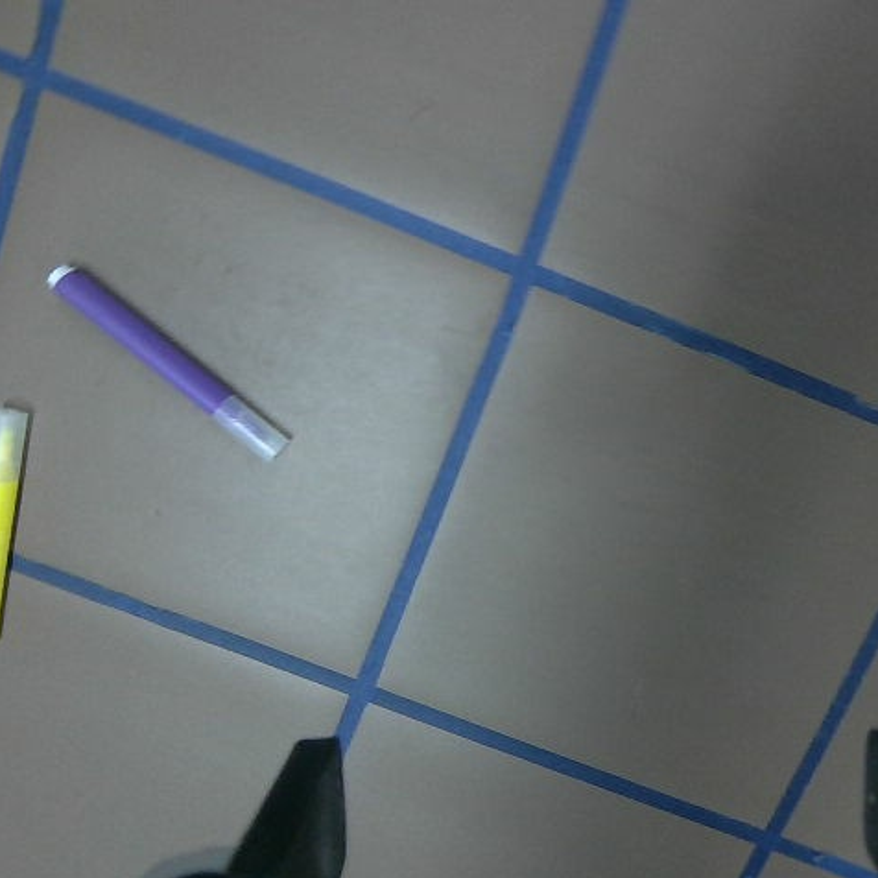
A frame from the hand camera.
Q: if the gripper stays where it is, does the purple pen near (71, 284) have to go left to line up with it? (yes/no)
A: No.
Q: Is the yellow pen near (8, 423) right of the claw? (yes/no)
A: No.
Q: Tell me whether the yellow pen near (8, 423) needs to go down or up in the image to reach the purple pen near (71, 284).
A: Up.
